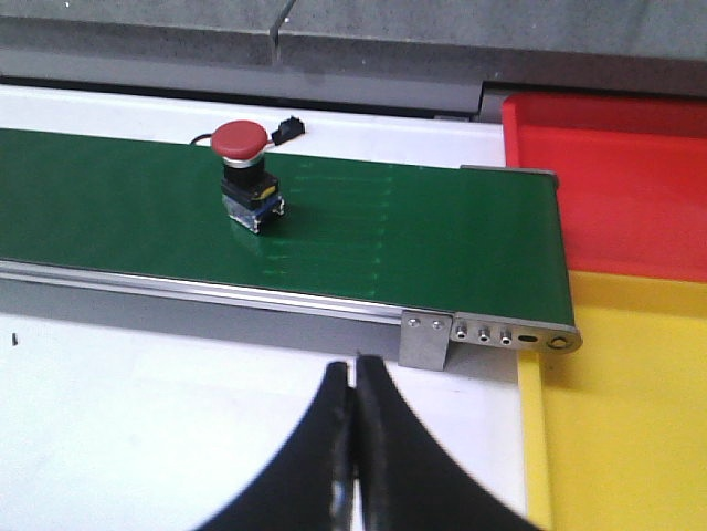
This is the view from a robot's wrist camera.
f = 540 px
> gripper aperture needed for the red button? Give it in centimetres. Format: JSON
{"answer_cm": 3.5}
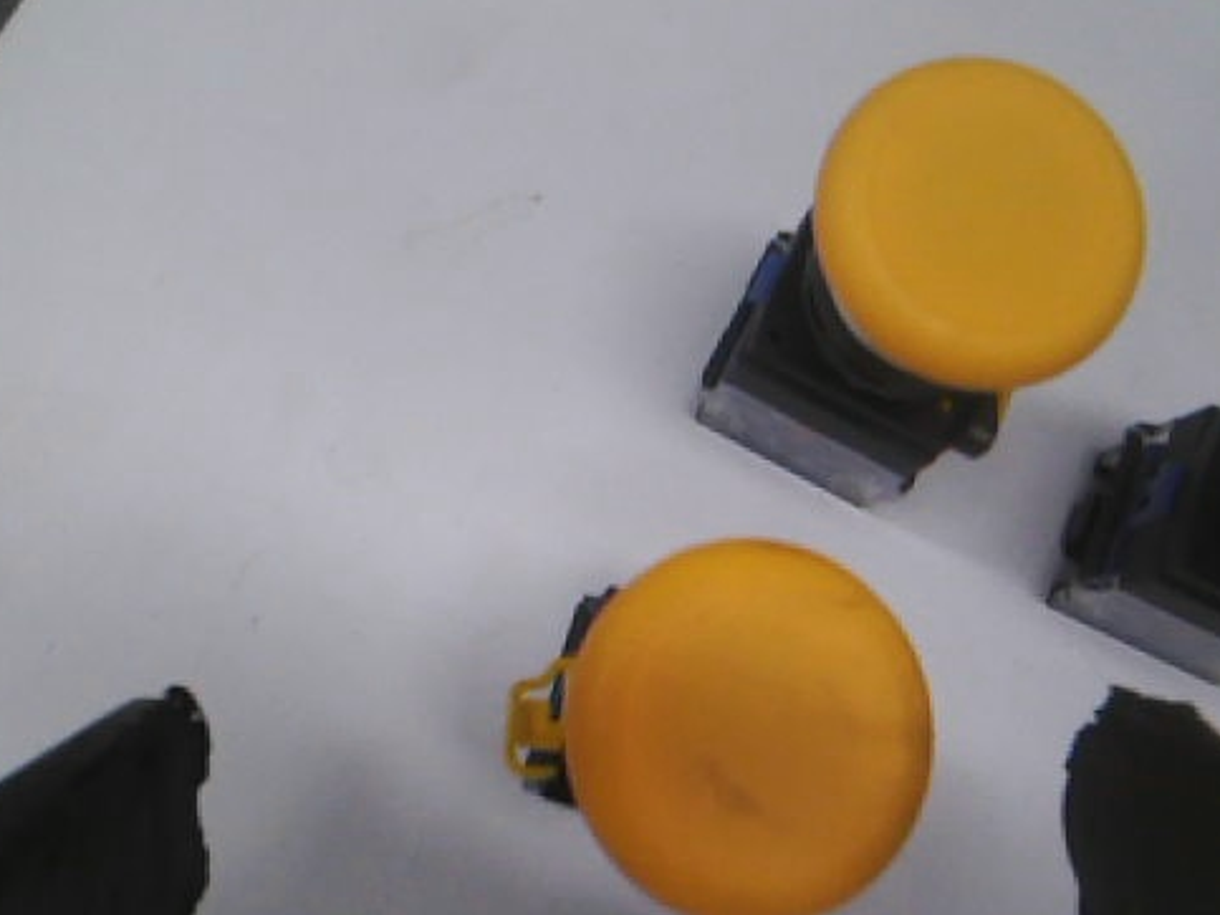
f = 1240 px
> gripper aperture needed for the yellow button located at (978,218)? Give it in centimetres. Format: JSON
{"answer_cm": 3.7}
